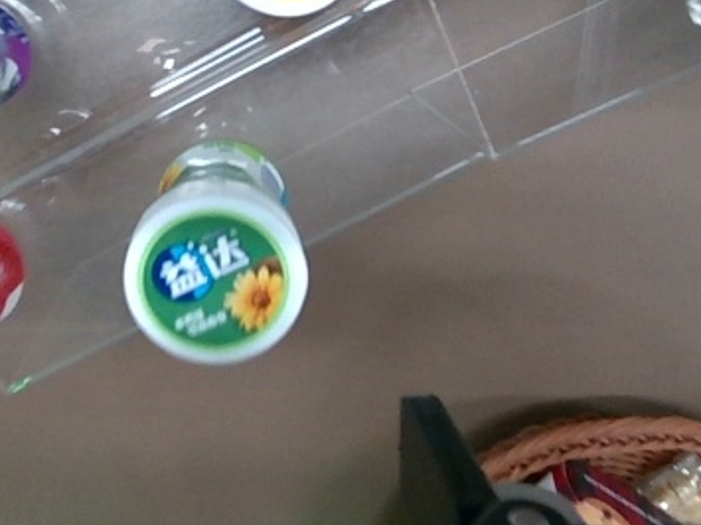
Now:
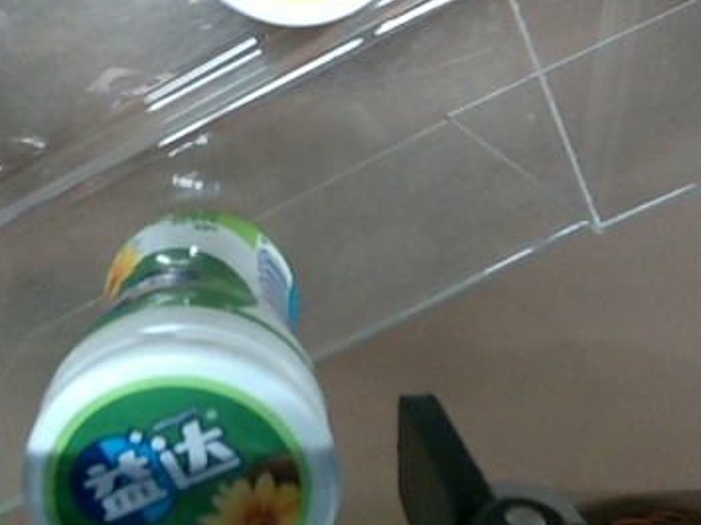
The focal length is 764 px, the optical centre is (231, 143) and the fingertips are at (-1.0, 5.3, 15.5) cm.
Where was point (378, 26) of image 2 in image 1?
[341, 18]
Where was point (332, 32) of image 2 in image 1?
[310, 22]
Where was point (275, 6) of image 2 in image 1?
[273, 4]
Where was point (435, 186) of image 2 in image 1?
[381, 126]
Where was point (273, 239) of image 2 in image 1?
[271, 160]
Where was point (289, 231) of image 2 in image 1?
[281, 158]
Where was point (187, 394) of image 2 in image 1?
[219, 220]
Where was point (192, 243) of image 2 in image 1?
[217, 158]
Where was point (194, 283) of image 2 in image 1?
[220, 173]
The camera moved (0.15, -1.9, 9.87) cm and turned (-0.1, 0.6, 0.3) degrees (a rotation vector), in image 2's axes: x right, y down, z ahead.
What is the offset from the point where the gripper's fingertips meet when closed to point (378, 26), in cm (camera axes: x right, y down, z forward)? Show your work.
Same point in image 1: (341, 18)
Lens distortion: small
With the camera's turn undone = (341, 18) rotated by (0.1, -0.6, -0.3) degrees = (332, 16)
Disparity in x = 332 − 378 = -46 px
Pixels from centre = 332 − 231 = 101 px
Depth = (focal length × move right − pixels from centre × move ahead) ÷ disparity = (764 × 0.15 − 101 × 9.87) ÷ (-46) = (114.6 − 996.87) ÷ (-46) = -882.27 ÷ (-46) = 19.2 cm
Right of the camera = (x − centre x) × depth ÷ focal length = (378 − 231) × 19.2 ÷ 764 = 3.7 cm
Down from the camera = (y − centre y) × depth ÷ focal length = (26 − 143) × 19.2 ÷ 764 = -2.9 cm
From the fingertips = (right, down, depth) − fingertips = (3.7, -2.9, 19.2) − (-1.0, 5.3, 15.5) = (4.7, -8.2, 3.7) cm
Between the fingers? no
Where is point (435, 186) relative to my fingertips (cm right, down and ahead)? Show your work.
Same point in image 1: (381, 126)
Lens distortion: small
With the camera's turn undone = (381, 126) rotated by (0.1, -0.6, -0.3) degrees = (373, 124)
Disparity in x = 373 − 435 = -62 px
Pixels from centre = 373 − 231 = 142 px
Depth = (focal length × move right − pixels from centre × move ahead) ÷ disparity = (764 × 0.15 − 142 × 9.87) ÷ (-62) = (114.6 − 1401.54) ÷ (-62) = -1286.94 ÷ (-62) = 20.8 cm
Right of the camera = (x − centre x) × depth ÷ focal length = (435 − 231) × 20.8 ÷ 764 = 5.6 cm
Down from the camera = (y − centre y) × depth ÷ focal length = (186 − 143) × 20.8 ÷ 764 = 1.2 cm
From the fingertips = (right, down, depth) − fingertips = (5.6, 1.2, 20.8) − (-1.0, 5.3, 15.5) = (6.6, -4.1, 5.3) cm
Between the fingers? no
